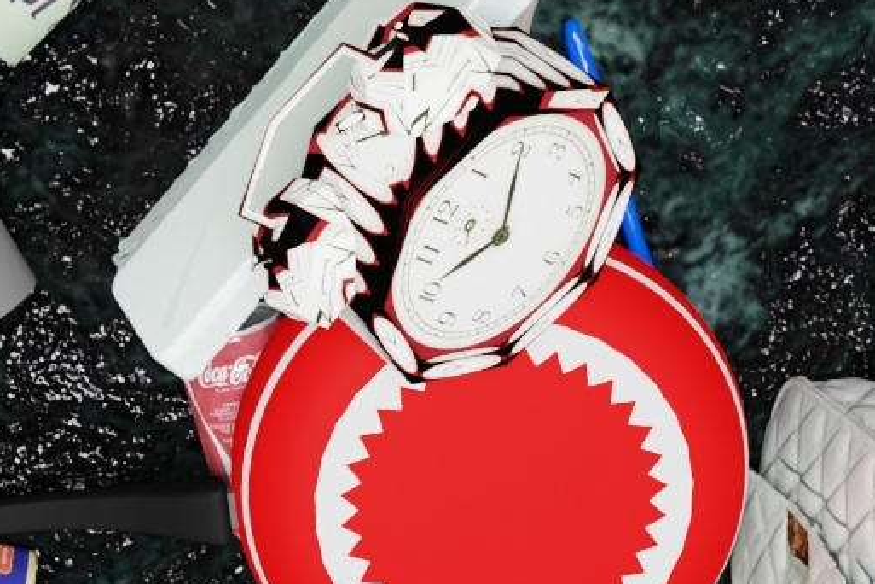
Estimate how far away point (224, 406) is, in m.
0.653
